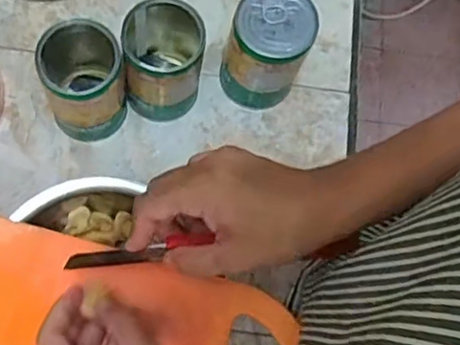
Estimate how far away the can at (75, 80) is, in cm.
55.8
